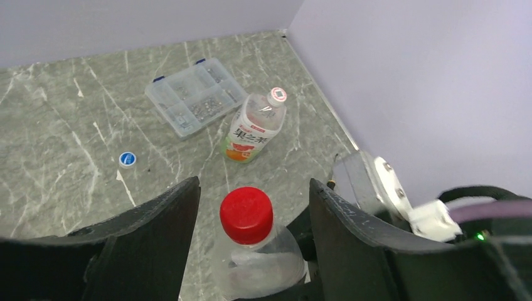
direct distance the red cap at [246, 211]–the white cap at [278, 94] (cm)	33.1
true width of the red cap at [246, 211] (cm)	3.1
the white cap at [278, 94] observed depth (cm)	46.0
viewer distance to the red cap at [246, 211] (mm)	158
